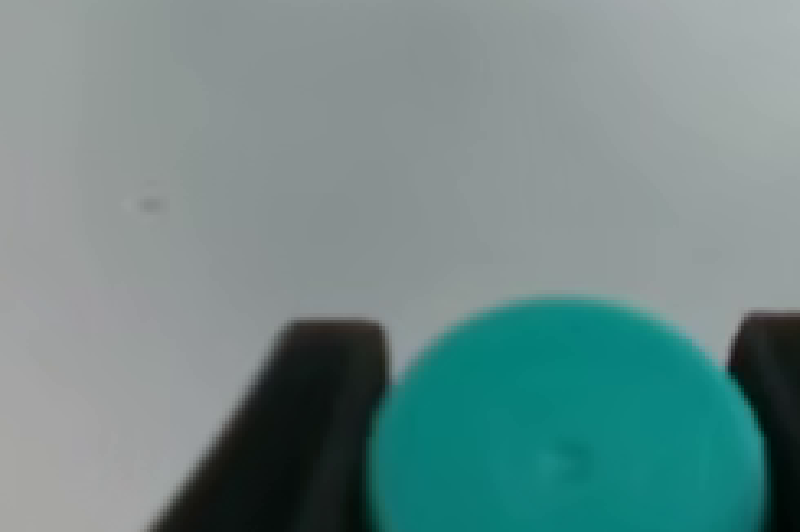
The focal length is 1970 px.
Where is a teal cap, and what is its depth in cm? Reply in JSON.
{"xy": [566, 458], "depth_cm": 9.9}
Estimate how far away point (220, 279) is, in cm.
44.7
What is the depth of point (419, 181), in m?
0.475
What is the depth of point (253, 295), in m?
0.446
